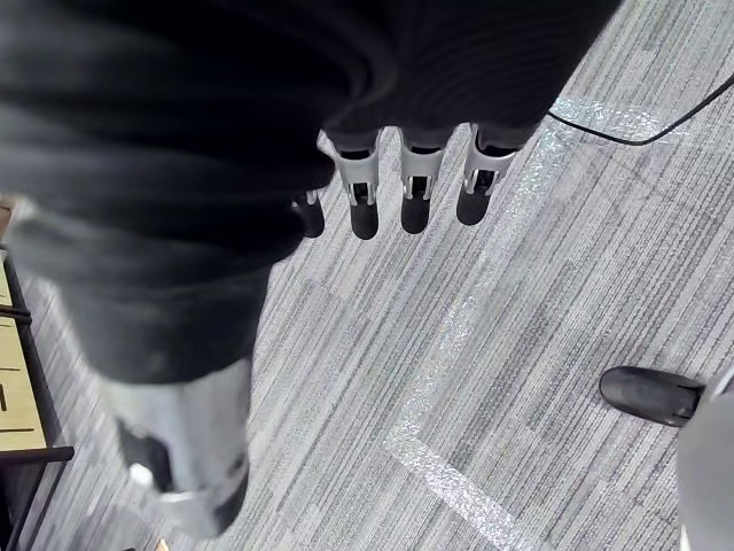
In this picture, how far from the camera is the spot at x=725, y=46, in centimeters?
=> 53.7 centimeters
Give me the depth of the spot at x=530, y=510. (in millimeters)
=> 539 millimeters
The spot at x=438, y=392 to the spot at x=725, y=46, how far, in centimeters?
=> 74.0 centimeters
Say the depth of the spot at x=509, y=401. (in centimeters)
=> 58.6 centimeters
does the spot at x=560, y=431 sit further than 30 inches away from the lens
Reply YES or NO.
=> NO
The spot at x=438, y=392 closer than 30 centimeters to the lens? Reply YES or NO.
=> NO
